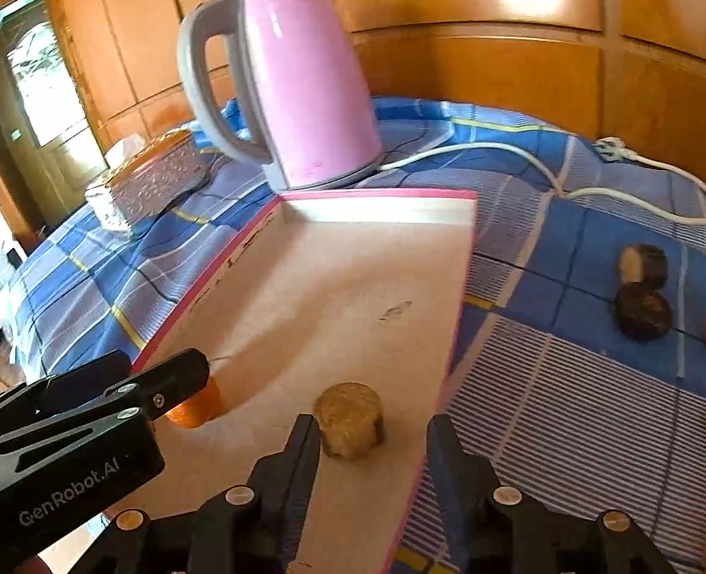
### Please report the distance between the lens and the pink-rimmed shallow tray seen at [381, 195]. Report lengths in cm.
The camera is 31.2 cm from the pink-rimmed shallow tray seen at [381, 195].

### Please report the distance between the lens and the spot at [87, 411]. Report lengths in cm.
The camera is 9.3 cm from the spot at [87, 411].

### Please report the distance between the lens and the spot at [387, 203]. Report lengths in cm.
The camera is 31.2 cm from the spot at [387, 203].

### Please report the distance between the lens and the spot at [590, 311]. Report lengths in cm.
The camera is 21.2 cm from the spot at [590, 311].

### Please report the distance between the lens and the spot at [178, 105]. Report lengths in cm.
The camera is 80.0 cm from the spot at [178, 105].

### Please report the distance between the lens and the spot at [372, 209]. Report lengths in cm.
The camera is 32.0 cm from the spot at [372, 209].

